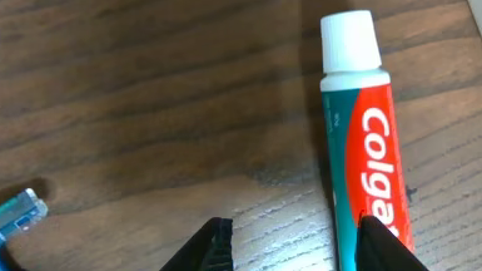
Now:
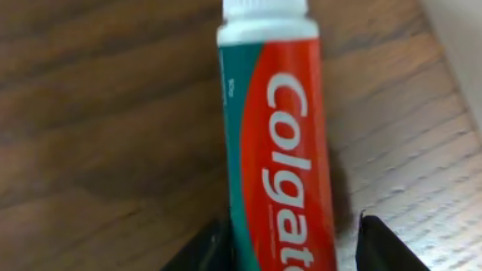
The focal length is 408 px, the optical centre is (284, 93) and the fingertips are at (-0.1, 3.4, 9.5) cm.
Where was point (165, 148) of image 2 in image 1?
[306, 152]
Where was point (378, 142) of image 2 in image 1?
[453, 158]
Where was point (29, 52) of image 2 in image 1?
[219, 75]
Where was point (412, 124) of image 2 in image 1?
[478, 147]
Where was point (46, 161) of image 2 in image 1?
[222, 154]
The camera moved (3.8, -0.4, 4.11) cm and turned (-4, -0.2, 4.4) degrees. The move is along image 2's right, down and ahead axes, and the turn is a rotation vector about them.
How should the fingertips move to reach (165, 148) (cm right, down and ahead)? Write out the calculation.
Match in image 1: (306, 152)
Lens distortion: small
Corrected for the turn = (306, 152) rotated by (4, 0.2, -4.4) degrees = (311, 121)
Shift in x = 311 - 165 = 146 px
Pixels from centre = 311 - 284 = 27 px
Depth = (focal length * move right - pixels from centre * move ahead) / shift = (408 * 3.8 - 27 * 4.11) / 146 = (1550.4 - 110.97) / 146 = 1439.43 / 146 = 9.9 cm
Right of the camera = (x - centre x) * depth / focal length = (165 - 284) * 9.9 / 408 = -2.9 cm
Down from the camera = (y - centre y) * depth / focal length = (148 - 93) * 9.9 / 408 = 1.3 cm
From the fingertips = (right, down, depth) - fingertips = (-2.9, 1.3, 9.9) - (-0.1, 3.4, 9.5) = (-2.8, -2.1, 0.4) cm
Between the fingers? maybe
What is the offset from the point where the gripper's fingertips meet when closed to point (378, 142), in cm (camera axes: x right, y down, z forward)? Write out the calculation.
Match in image 1: (453, 158)
Lens distortion: small
Corrected for the turn = (453, 158) rotated by (4, 0.2, -4.4) degrees = (457, 116)
Shift in x = 457 - 378 = 79 px
Pixels from centre = 457 - 284 = 173 px
Depth = (focal length * move right - pixels from centre * move ahead) / shift = (408 * 3.8 - 173 * 4.11) / 79 = (1550.4 - 711.03) / 79 = 839.37 / 79 = 10.6 cm
Right of the camera = (x - centre x) * depth / focal length = (378 - 284) * 10.6 / 408 = 2.4 cm
Down from the camera = (y - centre y) * depth / focal length = (142 - 93) * 10.6 / 408 = 1.3 cm
From the fingertips = (right, down, depth) - fingertips = (2.4, 1.3, 10.6) - (-0.1, 3.4, 9.5) = (2.5, -2.1, 1.1) cm
Between the fingers? no
